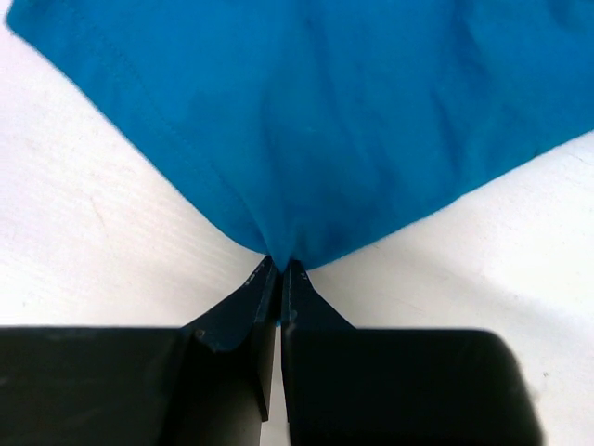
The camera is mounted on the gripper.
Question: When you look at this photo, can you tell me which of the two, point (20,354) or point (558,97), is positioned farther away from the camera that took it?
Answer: Of the pair point (20,354) and point (558,97), the one farther out is point (558,97).

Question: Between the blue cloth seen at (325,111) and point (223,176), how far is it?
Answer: The estimated distance from the blue cloth seen at (325,111) to point (223,176) is 4.6 centimetres.

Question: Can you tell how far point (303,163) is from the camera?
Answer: The distance between the lens and point (303,163) is 13.6 centimetres.

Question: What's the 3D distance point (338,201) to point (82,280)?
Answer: Point (338,201) and point (82,280) are 12.9 centimetres apart.

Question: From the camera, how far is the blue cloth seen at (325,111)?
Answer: The blue cloth seen at (325,111) appears at a camera distance of 13.0 centimetres.

